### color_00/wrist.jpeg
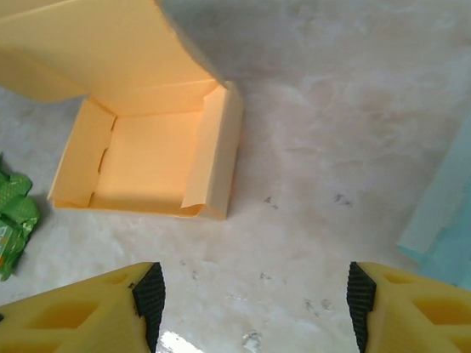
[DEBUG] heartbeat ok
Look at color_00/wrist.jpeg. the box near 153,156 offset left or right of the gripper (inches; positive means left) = +3.7
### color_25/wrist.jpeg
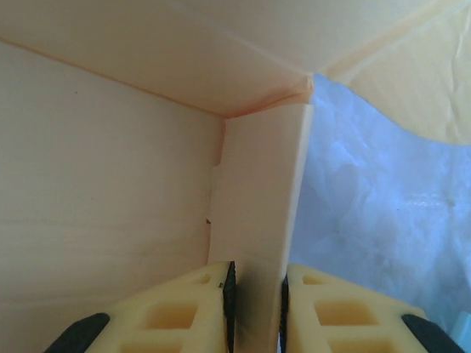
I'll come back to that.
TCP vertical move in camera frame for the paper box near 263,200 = up
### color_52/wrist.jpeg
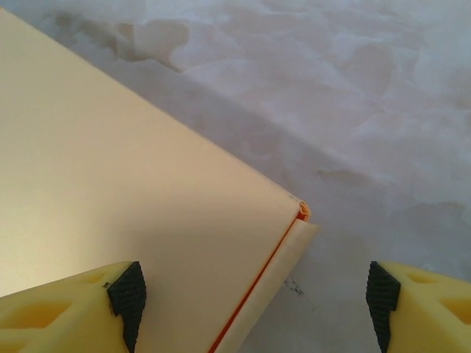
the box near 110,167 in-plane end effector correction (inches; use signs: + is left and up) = (+1.8, +0.9)
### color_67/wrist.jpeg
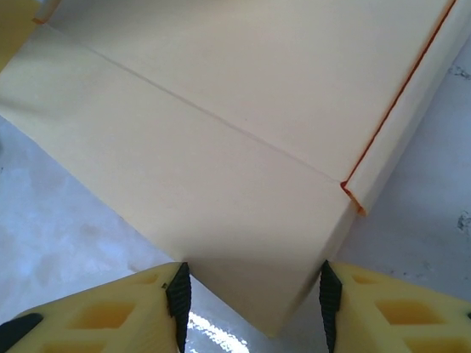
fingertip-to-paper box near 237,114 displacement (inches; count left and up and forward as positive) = (+0.2, +1.5, +1.0)
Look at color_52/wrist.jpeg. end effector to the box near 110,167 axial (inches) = 1.0
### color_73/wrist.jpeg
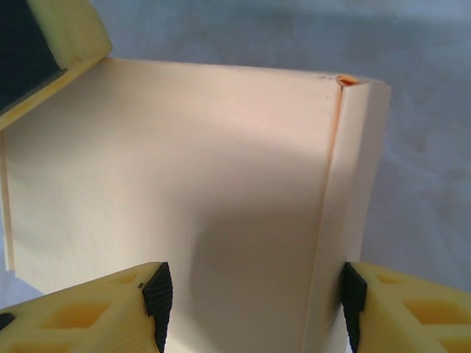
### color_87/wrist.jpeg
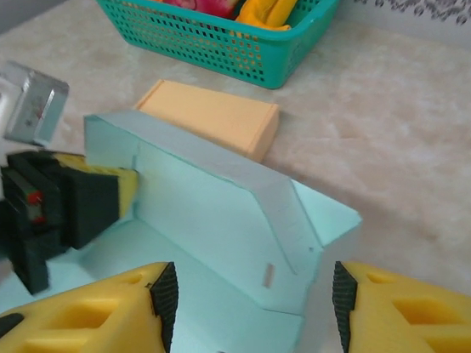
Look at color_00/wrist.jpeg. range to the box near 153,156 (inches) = 12.3
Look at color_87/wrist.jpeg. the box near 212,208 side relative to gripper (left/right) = left
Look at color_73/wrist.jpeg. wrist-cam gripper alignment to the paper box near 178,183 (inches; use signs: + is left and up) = (+0.9, +0.8)
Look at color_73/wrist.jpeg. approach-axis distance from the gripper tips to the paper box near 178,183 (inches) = 0.7
